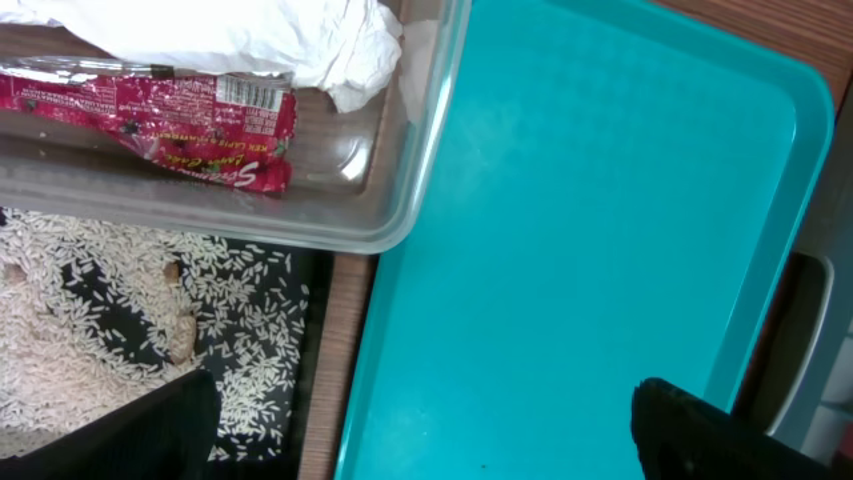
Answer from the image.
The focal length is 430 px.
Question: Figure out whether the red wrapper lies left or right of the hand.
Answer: Left

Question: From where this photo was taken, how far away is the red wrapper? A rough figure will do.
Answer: 0.23 meters

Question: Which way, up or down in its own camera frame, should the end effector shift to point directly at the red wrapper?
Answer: Up

